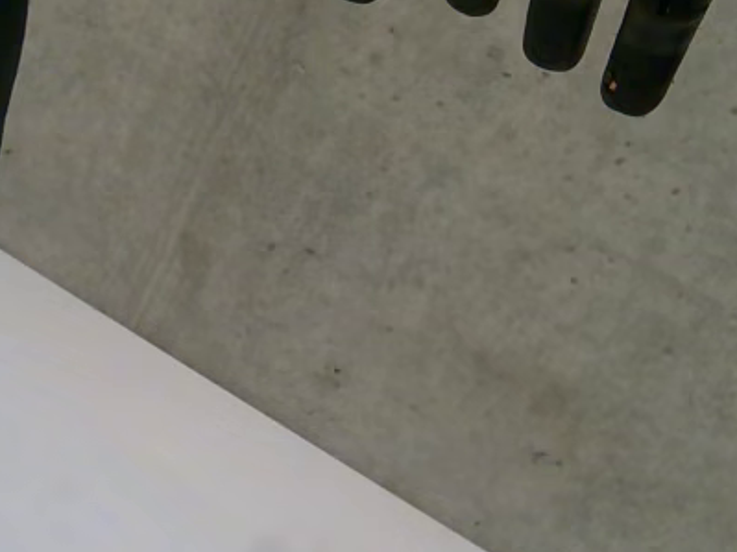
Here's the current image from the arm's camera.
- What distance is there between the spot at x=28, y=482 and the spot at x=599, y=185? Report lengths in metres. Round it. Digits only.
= 0.50
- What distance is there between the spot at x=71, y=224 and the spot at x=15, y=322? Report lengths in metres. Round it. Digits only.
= 0.14
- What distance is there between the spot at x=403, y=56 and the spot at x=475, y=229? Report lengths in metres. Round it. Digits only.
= 0.17
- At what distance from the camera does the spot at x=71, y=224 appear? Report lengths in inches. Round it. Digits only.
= 30
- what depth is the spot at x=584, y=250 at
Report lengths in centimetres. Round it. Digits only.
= 64
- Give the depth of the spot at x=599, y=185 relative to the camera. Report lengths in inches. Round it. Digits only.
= 25
